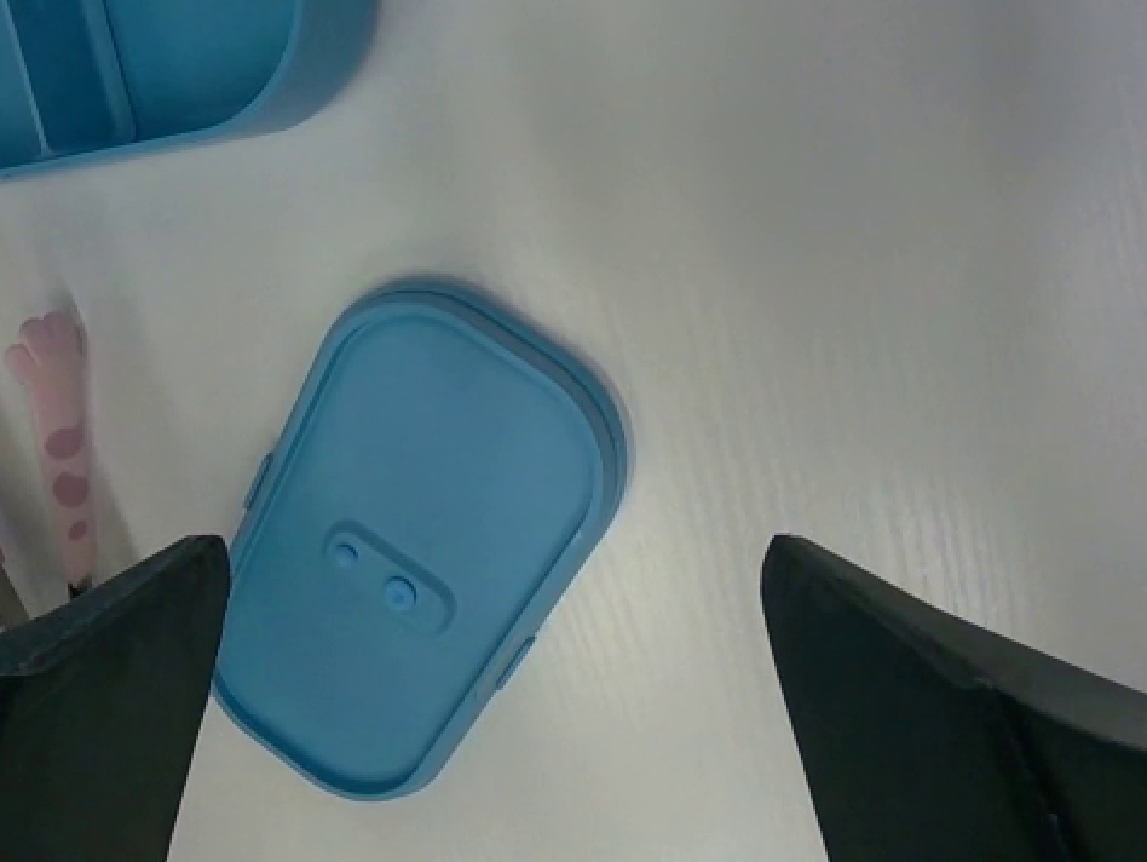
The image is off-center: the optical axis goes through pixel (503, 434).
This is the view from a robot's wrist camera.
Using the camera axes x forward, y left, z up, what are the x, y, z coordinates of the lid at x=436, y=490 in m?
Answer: (0.287, 0.020, -0.017)
